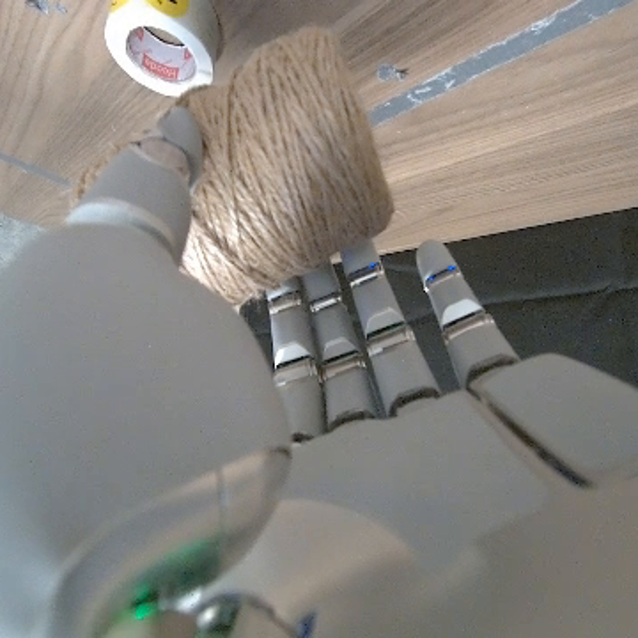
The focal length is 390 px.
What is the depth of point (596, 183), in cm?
37.0
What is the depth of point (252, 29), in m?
0.26
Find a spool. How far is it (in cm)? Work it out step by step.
Location: (167, 25)
Opposite edges: (108, 48), (218, 48)
Span in pixels = 218 - 108 = 110 px
Real span ≈ 7.0 cm
Distance from the camera = focal length * real span / span in pixels = 390 * 7.0 / 110 = 24.8 cm
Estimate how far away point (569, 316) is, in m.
0.42
